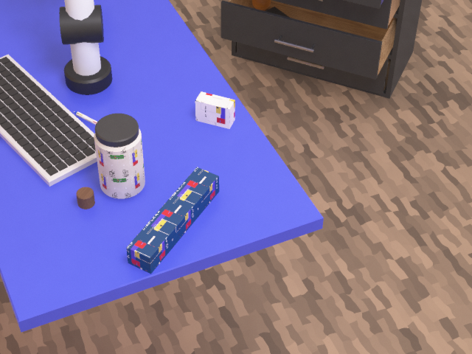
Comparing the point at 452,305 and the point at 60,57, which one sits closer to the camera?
the point at 60,57

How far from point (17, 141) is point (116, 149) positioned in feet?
0.834

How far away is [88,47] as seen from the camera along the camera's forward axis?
5.687 ft

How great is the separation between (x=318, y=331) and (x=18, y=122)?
1112mm

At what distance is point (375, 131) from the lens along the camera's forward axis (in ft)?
9.995

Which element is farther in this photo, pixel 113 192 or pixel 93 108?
pixel 93 108

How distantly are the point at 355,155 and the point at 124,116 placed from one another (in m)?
1.531

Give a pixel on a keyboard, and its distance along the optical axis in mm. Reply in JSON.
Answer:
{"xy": [41, 126], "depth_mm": 1705}

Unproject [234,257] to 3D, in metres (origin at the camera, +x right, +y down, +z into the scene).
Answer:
(-0.003, 0.132, 1.538)

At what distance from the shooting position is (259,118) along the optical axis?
10.132ft

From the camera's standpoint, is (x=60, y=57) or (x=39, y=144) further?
(x=60, y=57)

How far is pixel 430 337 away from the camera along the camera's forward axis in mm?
2471

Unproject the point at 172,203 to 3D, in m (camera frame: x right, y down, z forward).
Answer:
(-0.103, 0.044, 1.534)

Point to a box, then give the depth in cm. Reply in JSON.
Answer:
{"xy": [172, 220], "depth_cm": 150.8}

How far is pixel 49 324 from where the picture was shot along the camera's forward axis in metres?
2.490

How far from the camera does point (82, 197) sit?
1.561m

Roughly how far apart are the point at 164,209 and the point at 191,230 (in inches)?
2.34

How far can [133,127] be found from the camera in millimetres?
1523

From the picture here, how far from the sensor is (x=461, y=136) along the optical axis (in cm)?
303.2
